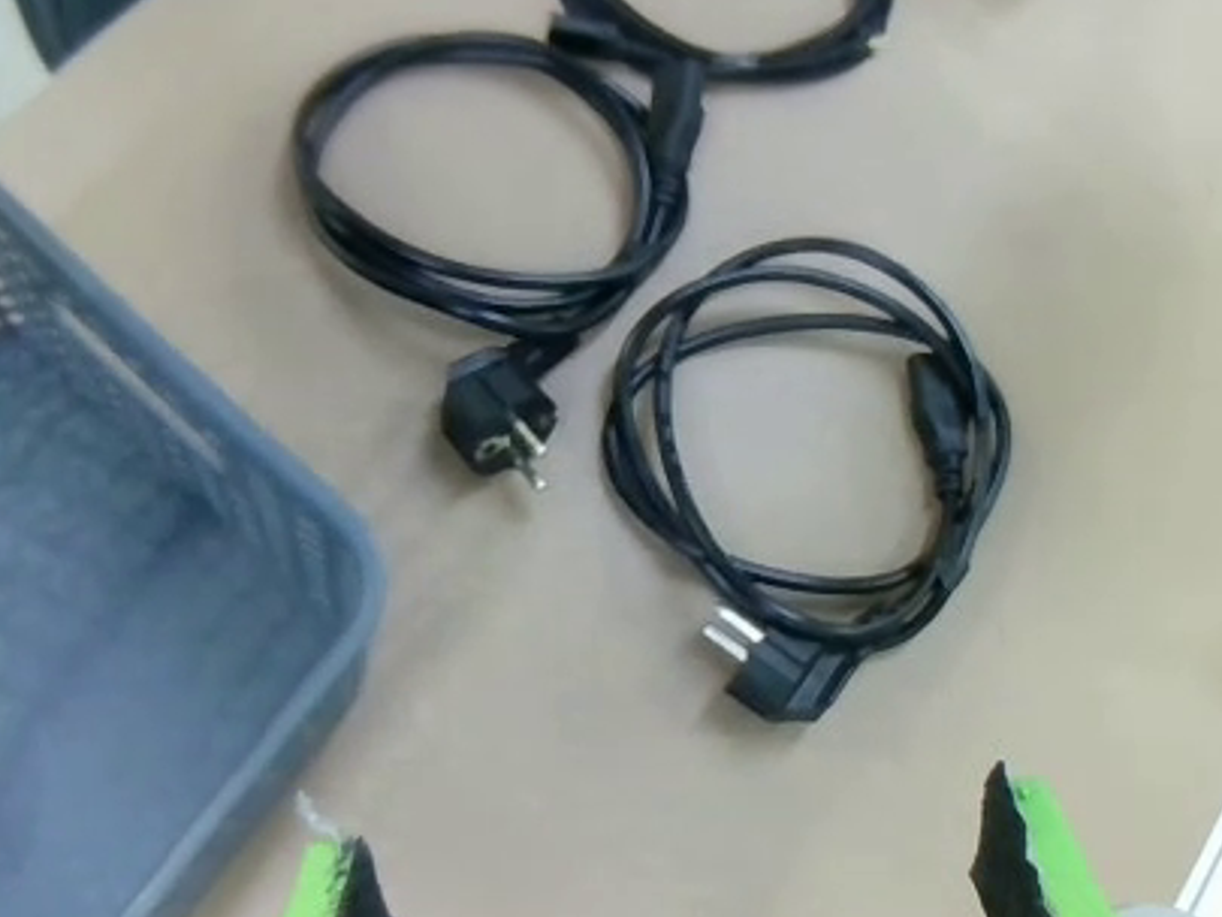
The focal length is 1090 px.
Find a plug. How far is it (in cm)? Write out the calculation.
Position in the image: (496, 411)
Edge pixels: (487, 474), (510, 353)
Size in pixels = sqrt((510 - 487)^2 + (474 - 353)^2) = 123 px
Physical size: about 4.4 cm
Distance = focal length * physical size / size in pixels = 1090 * 4.4 / 123 = 39.0 cm
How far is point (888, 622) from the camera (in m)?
0.390
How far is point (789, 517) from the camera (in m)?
0.414
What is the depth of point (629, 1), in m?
0.456
